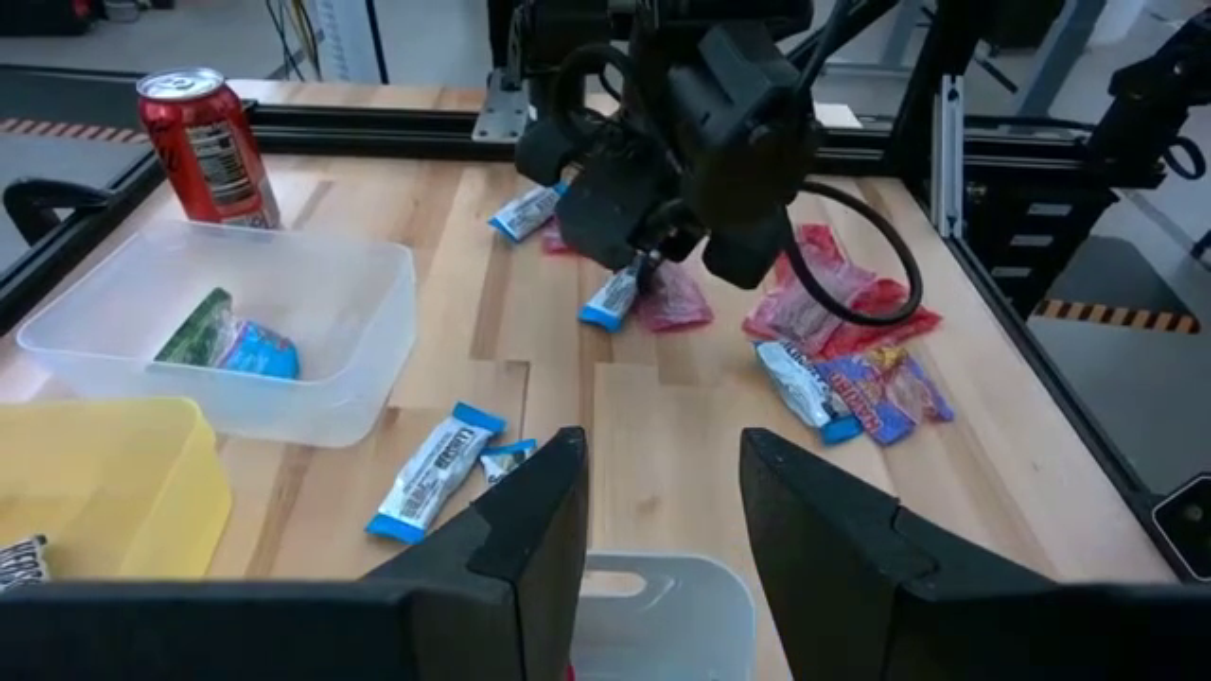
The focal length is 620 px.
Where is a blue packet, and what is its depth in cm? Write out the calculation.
Position in the image: (436, 471)
Edges: (388, 535), (481, 411)
Span in the image = sqrt((481 - 388)^2 + (535 - 411)^2) = 155 px
Real span: about 8.9 cm
Distance from the camera = focal length * real span / span in the image = 620 * 8.9 / 155 = 35.6 cm
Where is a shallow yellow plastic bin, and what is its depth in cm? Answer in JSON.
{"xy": [116, 485], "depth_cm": 33.2}
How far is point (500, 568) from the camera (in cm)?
6.0
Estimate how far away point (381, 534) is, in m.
0.317
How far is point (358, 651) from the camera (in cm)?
3.6
